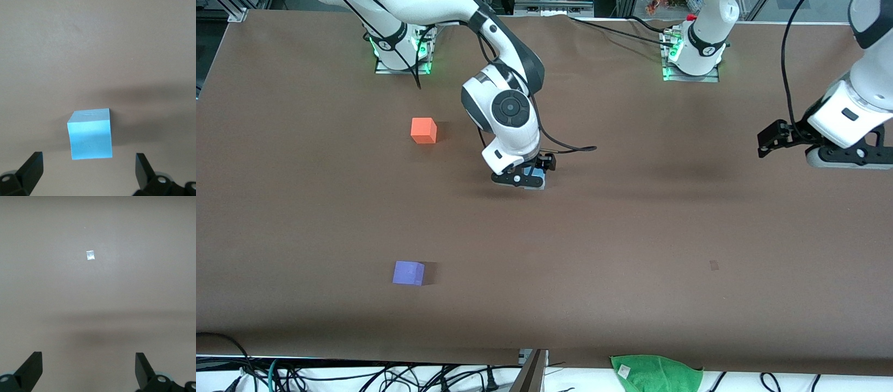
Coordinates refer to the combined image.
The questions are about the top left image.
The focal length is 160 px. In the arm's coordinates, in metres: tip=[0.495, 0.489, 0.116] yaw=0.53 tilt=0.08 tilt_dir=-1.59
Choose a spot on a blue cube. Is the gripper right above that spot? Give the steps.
Blue cube: at (90, 134)
Going straight down, the gripper lands at: (94, 132)
Error right in the image ~ -0.006 m
Error up in the image ~ -0.002 m
Image right, in the arm's axes = (cos(yaw), sin(yaw)) = (cos(0.53), sin(0.53)) = (0.863, 0.506)
Image up, in the arm's axes = (-sin(yaw), cos(yaw)) = (-0.506, 0.863)
Move = error right * image right + error up * image up = -0.006 * (0.863, 0.506) + (-0.002) * (-0.506, 0.863) = (-0.004, -0.005) m
Target = tip + move = (0.495, 0.489) + (-0.004, -0.005) = (0.491, 0.484) m
Distance to move = sqrt((-0.004)**2 + (-0.005)**2) = 0.006 m
Lined up (within 0.02 m)? 0.006 < 0.02, so yes
